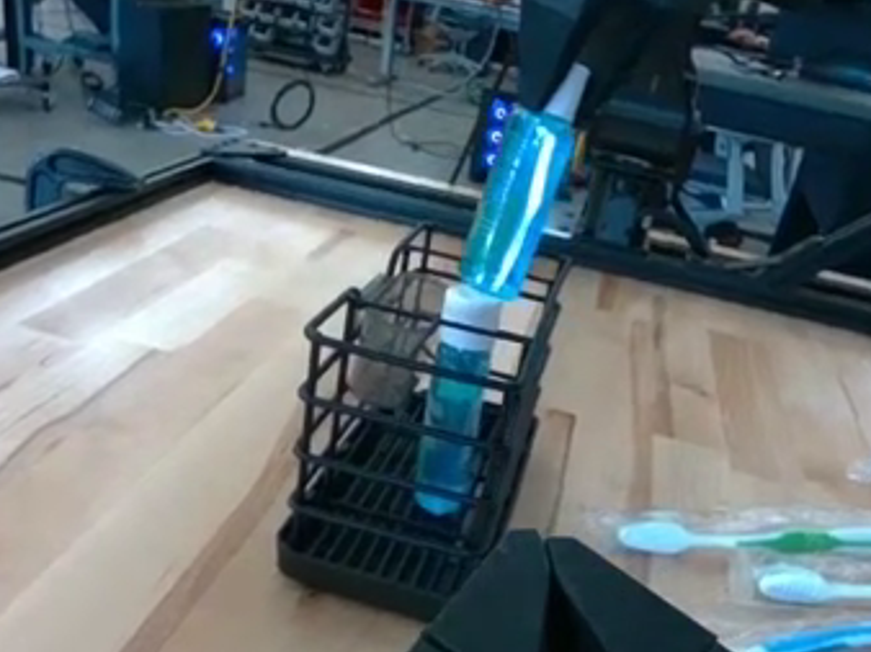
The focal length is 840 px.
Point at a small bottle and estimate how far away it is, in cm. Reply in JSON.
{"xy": [539, 145], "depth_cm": 30.7}
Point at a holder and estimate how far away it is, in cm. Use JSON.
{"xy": [390, 555], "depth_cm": 34.1}
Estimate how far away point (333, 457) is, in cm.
36.8
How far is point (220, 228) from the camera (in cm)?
67.3
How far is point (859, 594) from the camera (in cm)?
39.9
